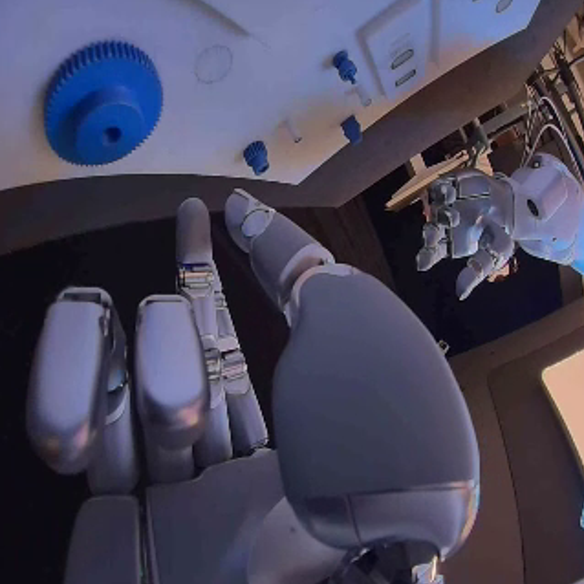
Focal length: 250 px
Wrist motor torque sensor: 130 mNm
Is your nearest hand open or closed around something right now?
My nearest hand is open and isn't holding anything.

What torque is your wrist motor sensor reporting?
130 mNm

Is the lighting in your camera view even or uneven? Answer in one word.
Uneven

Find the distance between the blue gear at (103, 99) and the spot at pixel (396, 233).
2.98 metres

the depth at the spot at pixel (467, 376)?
2.30 metres

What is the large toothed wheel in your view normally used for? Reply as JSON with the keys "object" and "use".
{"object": "gear", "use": "transmitting rotation between parts of a machine"}

